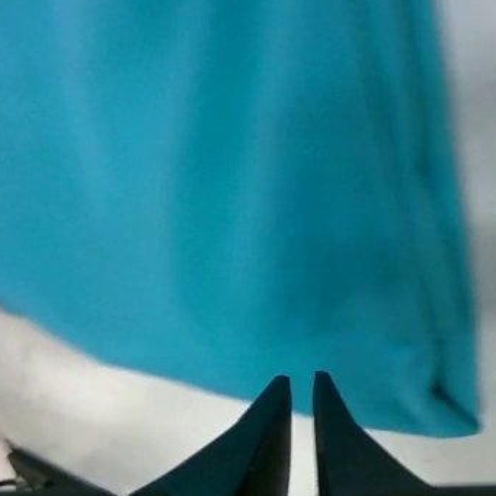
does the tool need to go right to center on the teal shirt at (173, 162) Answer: no
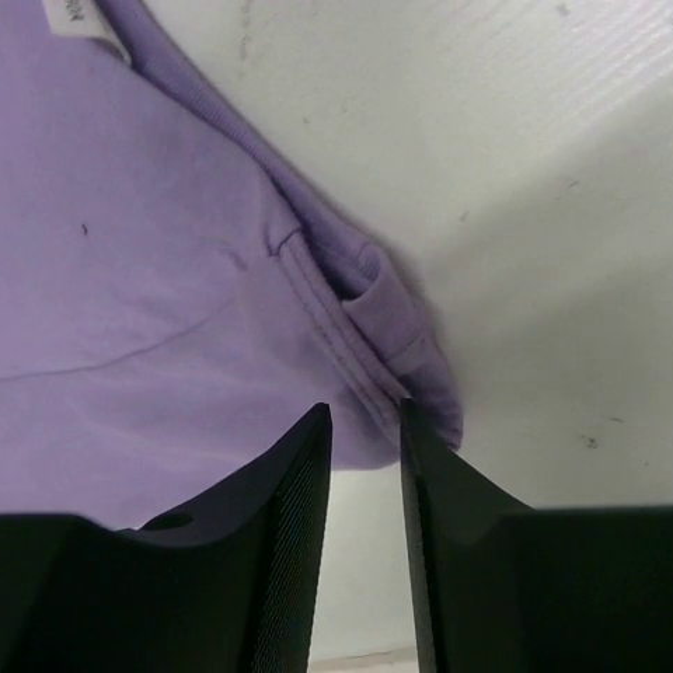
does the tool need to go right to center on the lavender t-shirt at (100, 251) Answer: no
